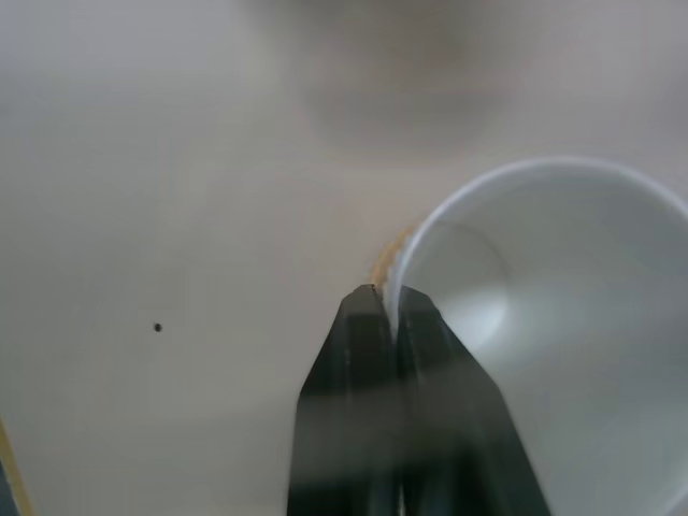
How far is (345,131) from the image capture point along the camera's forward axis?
0.528ft

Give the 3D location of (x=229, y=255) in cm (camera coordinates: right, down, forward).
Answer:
(-4.1, -0.1, 15.9)

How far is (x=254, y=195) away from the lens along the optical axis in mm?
157

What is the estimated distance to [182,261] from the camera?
15.6 cm

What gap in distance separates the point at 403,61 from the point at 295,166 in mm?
59

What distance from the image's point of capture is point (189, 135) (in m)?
0.150

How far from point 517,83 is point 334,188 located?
8.9cm

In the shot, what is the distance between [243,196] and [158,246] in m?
0.036

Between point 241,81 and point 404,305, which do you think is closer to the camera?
point 404,305

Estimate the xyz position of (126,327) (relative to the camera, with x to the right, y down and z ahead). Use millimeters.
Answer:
(-78, 26, 155)

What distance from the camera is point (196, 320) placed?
0.523ft

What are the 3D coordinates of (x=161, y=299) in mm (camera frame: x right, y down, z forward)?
(-65, 15, 156)

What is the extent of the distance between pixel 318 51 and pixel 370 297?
0.367 ft

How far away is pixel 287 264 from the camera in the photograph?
0.535ft

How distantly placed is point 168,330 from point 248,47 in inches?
4.22

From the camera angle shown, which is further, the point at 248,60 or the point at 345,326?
the point at 248,60

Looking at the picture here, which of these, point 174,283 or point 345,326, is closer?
point 345,326

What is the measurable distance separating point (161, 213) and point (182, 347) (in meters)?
0.051

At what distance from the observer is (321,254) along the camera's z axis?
0.165 metres

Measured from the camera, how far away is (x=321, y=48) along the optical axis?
15.6 cm

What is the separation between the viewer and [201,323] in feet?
0.524
